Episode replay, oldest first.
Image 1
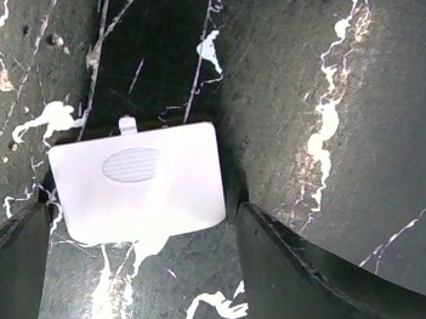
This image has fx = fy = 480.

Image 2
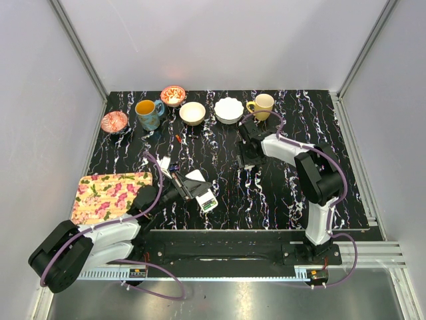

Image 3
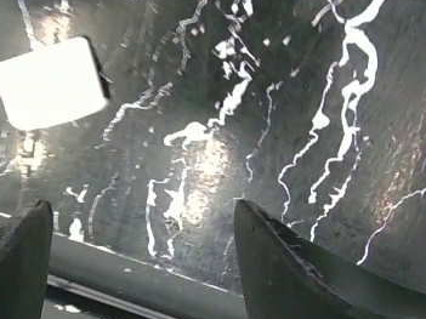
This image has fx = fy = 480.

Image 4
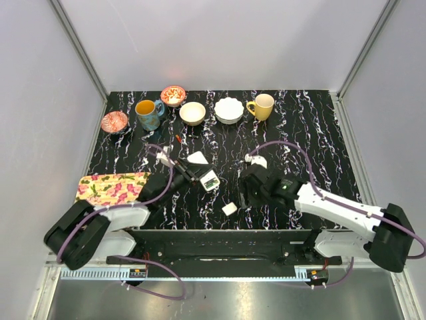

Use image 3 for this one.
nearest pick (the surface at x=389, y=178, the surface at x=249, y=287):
The surface at x=249, y=287.
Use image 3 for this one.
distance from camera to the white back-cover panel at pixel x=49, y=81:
22 centimetres.
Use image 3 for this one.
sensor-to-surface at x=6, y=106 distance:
22 centimetres.
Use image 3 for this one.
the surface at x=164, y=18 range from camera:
21 centimetres.
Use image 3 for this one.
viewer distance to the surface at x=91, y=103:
22 centimetres.
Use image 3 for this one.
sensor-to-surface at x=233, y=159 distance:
23 centimetres.
